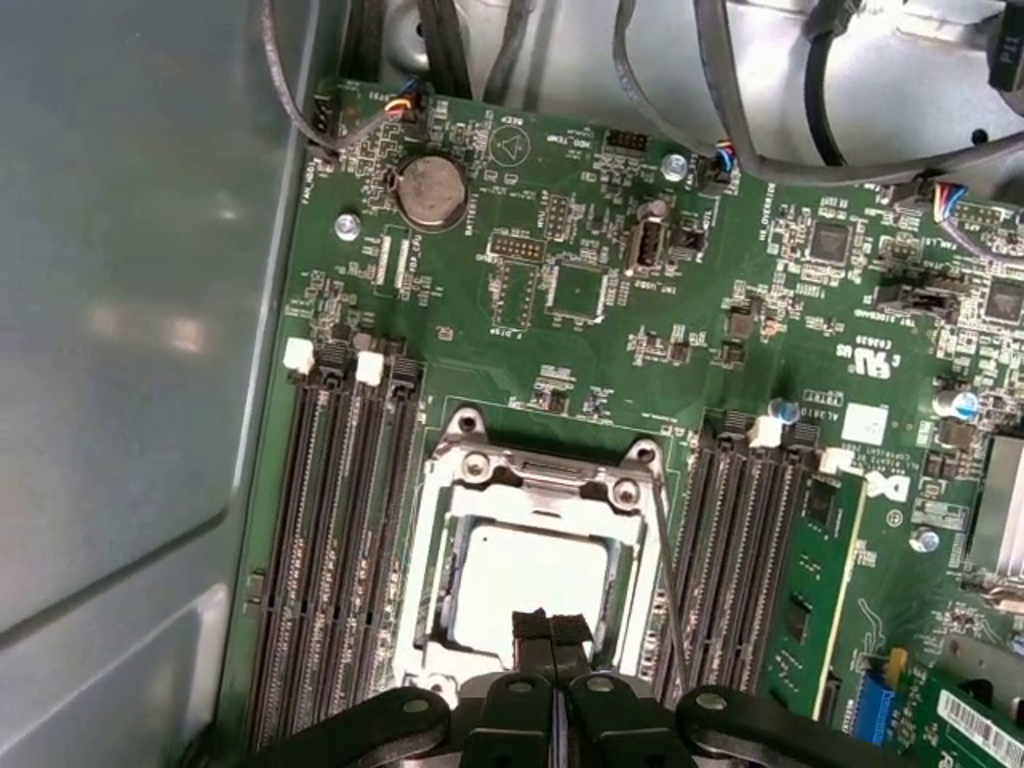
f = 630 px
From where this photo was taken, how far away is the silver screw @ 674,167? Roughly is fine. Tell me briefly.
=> Around 190 millimeters.
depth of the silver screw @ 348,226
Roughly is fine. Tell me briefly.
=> 191 millimeters from the camera.
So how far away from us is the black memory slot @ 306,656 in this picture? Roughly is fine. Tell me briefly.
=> I'd estimate 198 millimeters.
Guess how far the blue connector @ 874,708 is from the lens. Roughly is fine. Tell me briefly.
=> Roughly 193 millimeters from the viewpoint.
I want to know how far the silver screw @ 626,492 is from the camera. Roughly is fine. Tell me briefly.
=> Close to 190 millimeters.
